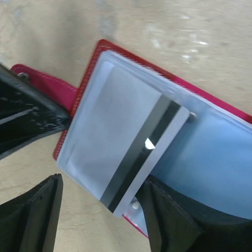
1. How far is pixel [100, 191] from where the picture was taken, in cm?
about 15.6 centimeters
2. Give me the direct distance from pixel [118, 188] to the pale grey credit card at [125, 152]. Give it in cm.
about 2.5 centimeters
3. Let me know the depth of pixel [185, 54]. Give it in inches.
about 5.3 inches
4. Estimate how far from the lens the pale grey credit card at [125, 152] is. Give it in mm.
about 143 millimeters
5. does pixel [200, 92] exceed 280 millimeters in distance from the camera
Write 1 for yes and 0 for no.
0
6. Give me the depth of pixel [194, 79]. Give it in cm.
about 13.6 centimeters
